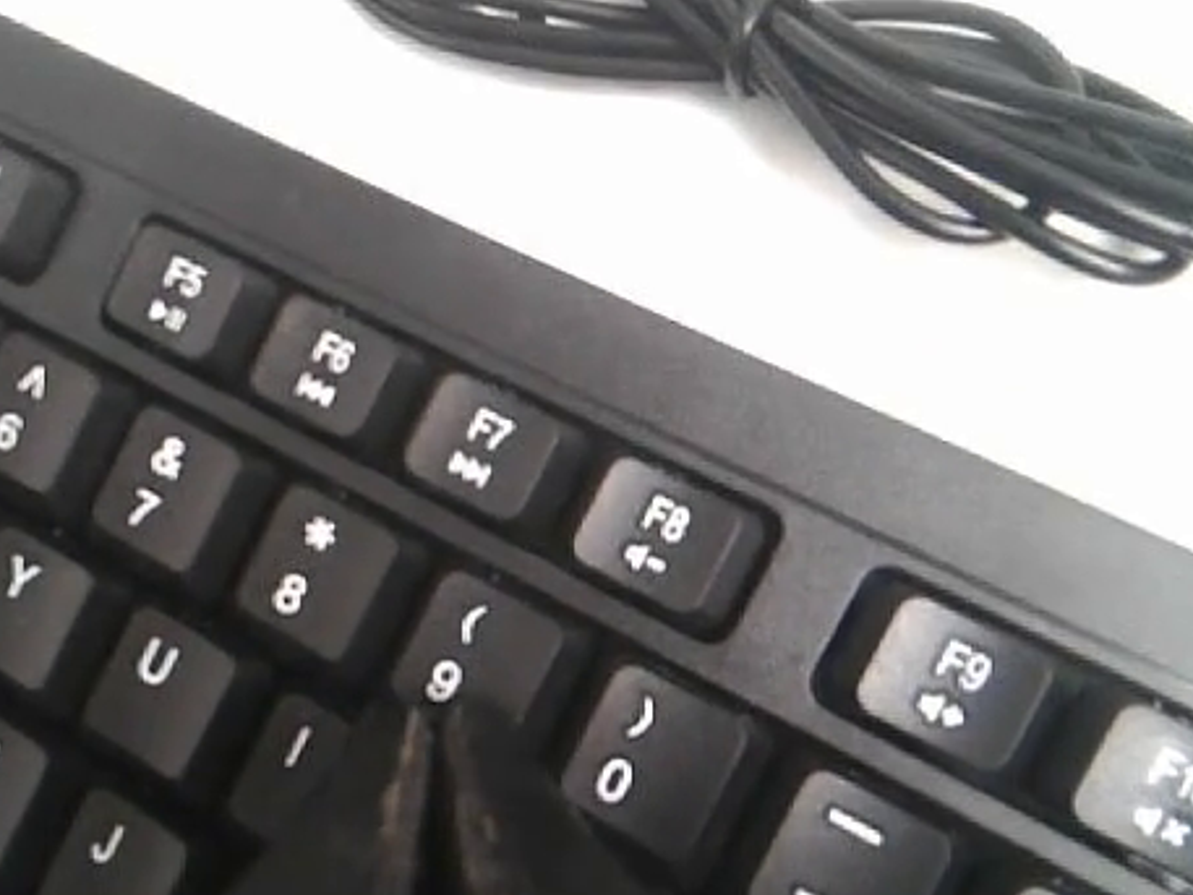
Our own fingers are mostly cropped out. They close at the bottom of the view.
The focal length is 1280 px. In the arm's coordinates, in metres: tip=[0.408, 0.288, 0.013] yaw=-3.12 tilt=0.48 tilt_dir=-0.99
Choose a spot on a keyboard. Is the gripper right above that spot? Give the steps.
Keyboard: at (58, 447)
Going straight down, the gripper lands at: (451, 851)
Error right in the image ≈ -0.045 m
Error up in the image ≈ 0.040 m
Image right, in the arm's axes = (cos(yaw), sin(yaw)) = (cos(-3.12), sin(-3.12)) = (-1.000, -0.022)
Image up, in the arm's axes = (-sin(yaw), cos(yaw)) = (0.022, -1.000)
Move = error right × image right + error up × image up = -0.045 × (-1.000, -0.022) + 0.040 × (0.022, -1.000) = (0.046, -0.039) m
New position = tip + move = (0.408, 0.288) + (0.046, -0.039) = (0.454, 0.249) m
Distance to move = √(0.046² + (-0.039)²) = 0.060 m
Lined up (within 0.02 m)? 0.060 ≥ 0.02, so no
